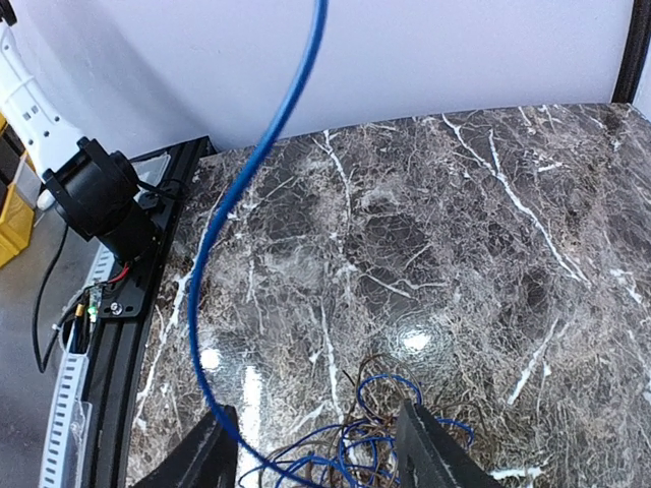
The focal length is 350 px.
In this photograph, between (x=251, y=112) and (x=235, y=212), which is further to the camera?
(x=251, y=112)

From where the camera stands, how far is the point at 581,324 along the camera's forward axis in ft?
0.749

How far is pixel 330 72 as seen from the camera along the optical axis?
0.440 metres

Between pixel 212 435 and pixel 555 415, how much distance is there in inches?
9.80

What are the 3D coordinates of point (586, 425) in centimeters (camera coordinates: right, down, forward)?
(20.2, 13.5, 18.2)

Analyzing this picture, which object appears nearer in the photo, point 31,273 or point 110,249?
point 110,249

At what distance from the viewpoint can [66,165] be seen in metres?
0.265

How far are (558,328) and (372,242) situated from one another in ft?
0.617

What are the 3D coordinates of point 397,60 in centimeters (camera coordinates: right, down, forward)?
(11.1, -25.2, 42.3)

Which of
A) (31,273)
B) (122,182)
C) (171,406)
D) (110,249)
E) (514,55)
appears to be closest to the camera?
(171,406)

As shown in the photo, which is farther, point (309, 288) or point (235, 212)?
point (235, 212)

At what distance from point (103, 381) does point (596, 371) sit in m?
0.454

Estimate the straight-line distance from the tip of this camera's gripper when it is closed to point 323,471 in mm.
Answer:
165

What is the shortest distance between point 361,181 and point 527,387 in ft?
0.877

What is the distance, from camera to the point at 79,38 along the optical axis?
370 mm

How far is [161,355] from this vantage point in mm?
302

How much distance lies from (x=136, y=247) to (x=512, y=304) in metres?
0.380

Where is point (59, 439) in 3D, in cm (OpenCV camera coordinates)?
(-26.9, 20.5, 25.7)

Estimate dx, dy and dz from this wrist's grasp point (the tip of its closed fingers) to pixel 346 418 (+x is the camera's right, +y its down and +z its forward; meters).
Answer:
(0.022, 0.077, 0.143)

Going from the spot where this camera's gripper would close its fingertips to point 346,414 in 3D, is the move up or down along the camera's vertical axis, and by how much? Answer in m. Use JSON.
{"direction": "down", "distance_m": 0.074}

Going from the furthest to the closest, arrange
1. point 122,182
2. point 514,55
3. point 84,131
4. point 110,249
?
point 84,131
point 514,55
point 110,249
point 122,182

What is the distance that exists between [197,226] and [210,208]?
28mm

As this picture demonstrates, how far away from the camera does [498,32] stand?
0.374 metres

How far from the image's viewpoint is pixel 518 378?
0.725 ft

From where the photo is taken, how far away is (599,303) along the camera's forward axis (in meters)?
0.232

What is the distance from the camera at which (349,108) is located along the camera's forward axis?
481mm

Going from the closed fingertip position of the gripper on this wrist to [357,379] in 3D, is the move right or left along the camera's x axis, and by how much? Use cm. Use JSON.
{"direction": "right", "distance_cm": 3.2}
